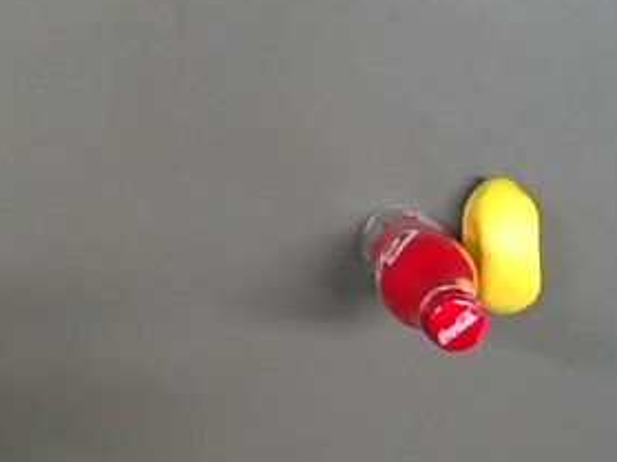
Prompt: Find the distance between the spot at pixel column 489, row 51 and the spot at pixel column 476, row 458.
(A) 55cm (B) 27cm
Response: B

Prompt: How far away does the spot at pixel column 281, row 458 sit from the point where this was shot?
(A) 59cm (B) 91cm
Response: A

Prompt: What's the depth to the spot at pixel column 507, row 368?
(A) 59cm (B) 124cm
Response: A

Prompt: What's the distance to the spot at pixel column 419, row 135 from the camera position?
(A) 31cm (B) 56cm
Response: B

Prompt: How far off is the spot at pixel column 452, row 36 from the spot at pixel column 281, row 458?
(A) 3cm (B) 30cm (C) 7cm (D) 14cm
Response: B

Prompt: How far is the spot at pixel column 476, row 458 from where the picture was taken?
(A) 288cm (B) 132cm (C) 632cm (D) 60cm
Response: D

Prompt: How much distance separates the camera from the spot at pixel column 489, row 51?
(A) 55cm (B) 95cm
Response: A

